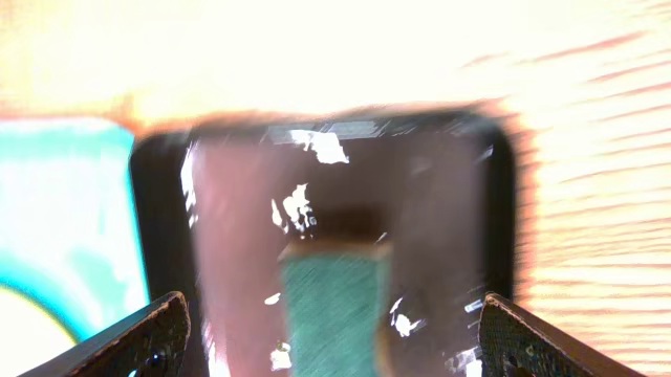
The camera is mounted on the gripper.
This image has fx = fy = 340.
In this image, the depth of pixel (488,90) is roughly 182 mm.
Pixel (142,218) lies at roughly 213 mm from the camera.
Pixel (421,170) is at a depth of 191 mm.
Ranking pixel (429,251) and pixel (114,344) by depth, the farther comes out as pixel (429,251).
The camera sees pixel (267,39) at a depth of 190 mm.
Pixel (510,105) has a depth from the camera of 182 mm.
